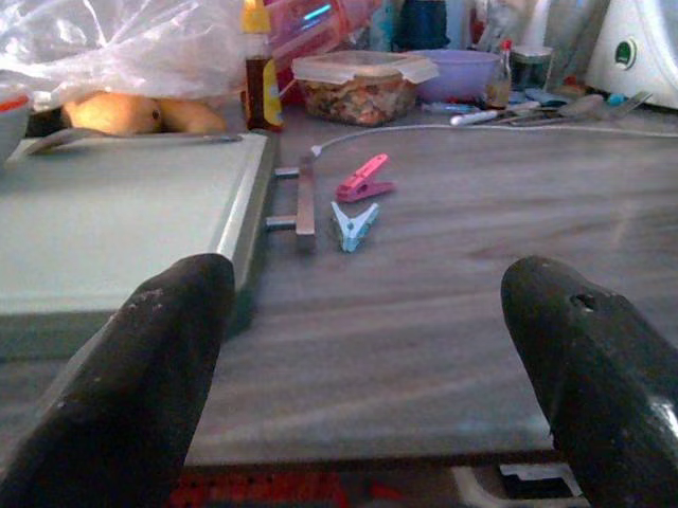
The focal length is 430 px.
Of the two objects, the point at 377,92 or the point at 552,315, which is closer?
the point at 552,315

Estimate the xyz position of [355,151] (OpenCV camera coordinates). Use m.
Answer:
(0.012, -0.096, 0.412)

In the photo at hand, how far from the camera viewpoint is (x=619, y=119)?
1.677 ft

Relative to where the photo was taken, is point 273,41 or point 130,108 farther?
point 273,41

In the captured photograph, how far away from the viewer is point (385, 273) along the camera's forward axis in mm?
233

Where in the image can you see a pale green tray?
(94,222)

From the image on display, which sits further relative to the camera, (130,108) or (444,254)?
(130,108)

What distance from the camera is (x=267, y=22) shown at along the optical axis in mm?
434

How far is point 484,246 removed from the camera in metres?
0.259

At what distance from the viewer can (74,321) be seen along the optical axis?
0.177m

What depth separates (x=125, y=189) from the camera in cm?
28.5

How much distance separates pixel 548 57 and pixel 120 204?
2.025ft

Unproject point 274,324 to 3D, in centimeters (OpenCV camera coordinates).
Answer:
(-3.1, 3.3, 19.8)

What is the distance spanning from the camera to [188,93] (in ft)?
1.307

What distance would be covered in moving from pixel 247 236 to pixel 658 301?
0.689 feet

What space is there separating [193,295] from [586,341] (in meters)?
0.067

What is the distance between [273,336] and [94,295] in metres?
0.078

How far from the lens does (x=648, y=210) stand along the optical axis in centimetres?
29.9

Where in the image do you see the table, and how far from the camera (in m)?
[444, 307], 0.209 m
